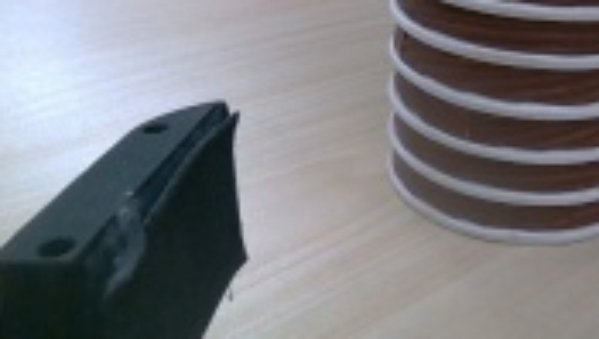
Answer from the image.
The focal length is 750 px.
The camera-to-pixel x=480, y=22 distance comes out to nineteen centimetres.
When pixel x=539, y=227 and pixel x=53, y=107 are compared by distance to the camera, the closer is pixel x=539, y=227.
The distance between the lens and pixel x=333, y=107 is thirty centimetres.
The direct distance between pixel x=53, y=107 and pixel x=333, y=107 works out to eleven centimetres.
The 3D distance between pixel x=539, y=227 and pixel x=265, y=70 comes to sixteen centimetres.
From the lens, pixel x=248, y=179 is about twenty-five centimetres away.
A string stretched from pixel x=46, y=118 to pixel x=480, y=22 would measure eighteen centimetres.
